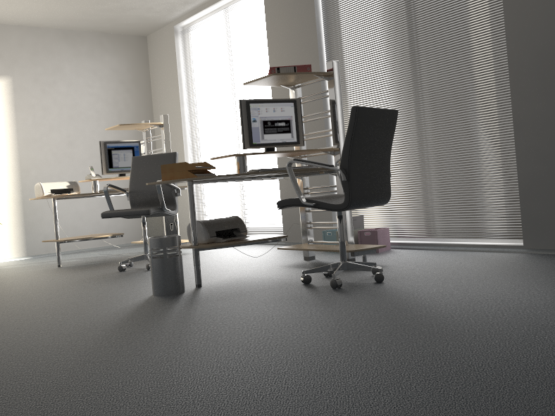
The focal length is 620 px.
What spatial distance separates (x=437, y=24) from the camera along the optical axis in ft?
16.8

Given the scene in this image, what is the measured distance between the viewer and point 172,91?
27.9 feet

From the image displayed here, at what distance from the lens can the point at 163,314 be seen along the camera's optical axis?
329 centimetres

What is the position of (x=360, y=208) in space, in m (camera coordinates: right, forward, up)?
(0.49, 3.76, 0.00)

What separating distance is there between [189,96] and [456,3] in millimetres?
4326

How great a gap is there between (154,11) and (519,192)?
518cm

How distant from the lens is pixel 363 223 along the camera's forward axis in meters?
5.69

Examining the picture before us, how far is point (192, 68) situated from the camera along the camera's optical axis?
8.21 meters

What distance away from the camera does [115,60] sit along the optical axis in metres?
8.65

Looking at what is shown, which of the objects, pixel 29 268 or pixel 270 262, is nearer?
pixel 270 262

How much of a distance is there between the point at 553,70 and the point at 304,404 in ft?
11.4

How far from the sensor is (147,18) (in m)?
8.08

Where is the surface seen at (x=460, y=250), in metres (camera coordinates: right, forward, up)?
(1.45, 5.03, -0.33)

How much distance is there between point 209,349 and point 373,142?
1.81m

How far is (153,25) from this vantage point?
27.7ft

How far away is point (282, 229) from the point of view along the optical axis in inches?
273

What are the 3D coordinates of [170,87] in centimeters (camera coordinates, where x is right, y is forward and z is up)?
(-148, 854, 166)

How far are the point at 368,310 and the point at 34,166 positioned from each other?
6.16 meters

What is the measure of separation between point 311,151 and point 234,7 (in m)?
3.35

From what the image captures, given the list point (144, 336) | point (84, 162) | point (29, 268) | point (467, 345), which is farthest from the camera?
point (84, 162)

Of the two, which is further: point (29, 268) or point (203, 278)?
point (29, 268)

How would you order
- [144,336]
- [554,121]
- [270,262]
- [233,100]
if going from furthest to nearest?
[233,100] > [270,262] > [554,121] > [144,336]

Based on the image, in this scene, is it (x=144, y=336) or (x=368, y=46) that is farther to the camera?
(x=368, y=46)
